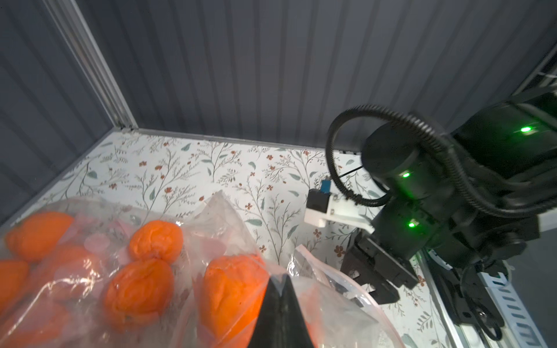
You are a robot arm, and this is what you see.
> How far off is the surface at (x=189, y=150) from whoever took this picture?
Looks like 48.8 cm.
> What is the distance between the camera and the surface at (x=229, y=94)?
51.0 cm.
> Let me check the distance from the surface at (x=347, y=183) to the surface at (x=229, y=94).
approx 36.2 cm
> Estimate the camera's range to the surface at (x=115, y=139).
The camera is 49.7 cm from the surface at (x=115, y=139).
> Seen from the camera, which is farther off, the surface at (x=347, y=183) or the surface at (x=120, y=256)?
the surface at (x=347, y=183)
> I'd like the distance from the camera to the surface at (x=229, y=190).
Estimated at 41.3 cm.
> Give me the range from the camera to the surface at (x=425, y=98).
I'd say 48.3 cm.
